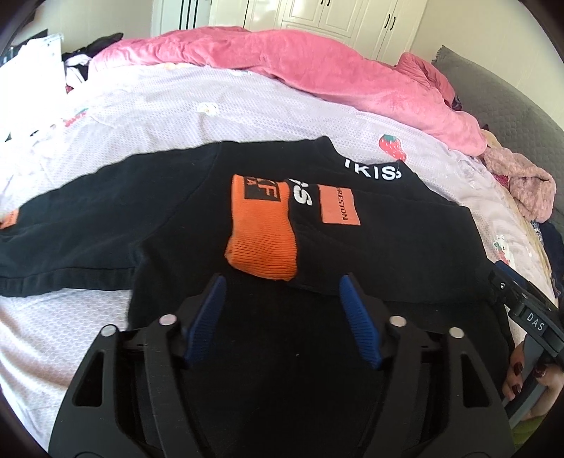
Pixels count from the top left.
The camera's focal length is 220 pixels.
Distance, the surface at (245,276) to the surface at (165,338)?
approximately 3.3 inches

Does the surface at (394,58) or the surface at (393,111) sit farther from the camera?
the surface at (394,58)

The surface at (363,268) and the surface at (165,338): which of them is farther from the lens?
the surface at (363,268)

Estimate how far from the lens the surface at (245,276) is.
approximately 5.6 inches

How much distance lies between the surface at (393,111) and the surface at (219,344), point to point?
approximately 20.1 inches

